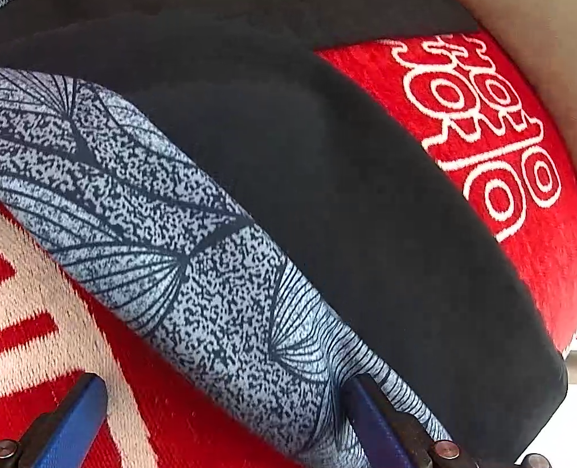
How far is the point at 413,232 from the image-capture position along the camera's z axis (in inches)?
5.48

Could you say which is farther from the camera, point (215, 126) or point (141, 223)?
point (215, 126)

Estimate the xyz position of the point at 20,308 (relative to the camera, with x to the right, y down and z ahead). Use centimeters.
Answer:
(-9.0, 2.3, 9.1)

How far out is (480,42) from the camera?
0.260 meters

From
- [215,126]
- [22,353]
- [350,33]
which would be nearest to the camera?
[22,353]

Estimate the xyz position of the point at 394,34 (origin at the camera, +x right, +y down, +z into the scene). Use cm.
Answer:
(7.7, -13.6, 20.5)

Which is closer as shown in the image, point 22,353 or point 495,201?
point 22,353

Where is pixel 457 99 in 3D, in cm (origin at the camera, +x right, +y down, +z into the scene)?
(11.5, -9.1, 20.5)

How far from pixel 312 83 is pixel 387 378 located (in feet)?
0.395

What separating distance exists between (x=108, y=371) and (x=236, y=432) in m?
0.048

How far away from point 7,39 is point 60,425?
184 mm

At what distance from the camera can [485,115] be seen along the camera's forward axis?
21.3 cm

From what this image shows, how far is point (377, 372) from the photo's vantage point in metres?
0.111

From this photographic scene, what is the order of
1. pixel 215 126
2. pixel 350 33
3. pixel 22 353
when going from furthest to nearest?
1. pixel 350 33
2. pixel 215 126
3. pixel 22 353

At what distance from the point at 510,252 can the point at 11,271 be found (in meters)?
0.247

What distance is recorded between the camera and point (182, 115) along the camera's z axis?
0.120m

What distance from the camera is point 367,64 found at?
182mm

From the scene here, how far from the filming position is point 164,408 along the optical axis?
0.100m

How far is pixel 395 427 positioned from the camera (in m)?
0.080

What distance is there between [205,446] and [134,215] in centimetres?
7.9

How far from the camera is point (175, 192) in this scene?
9.4cm

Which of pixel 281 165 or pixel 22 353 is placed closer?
pixel 22 353

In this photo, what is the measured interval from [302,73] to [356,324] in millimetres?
106
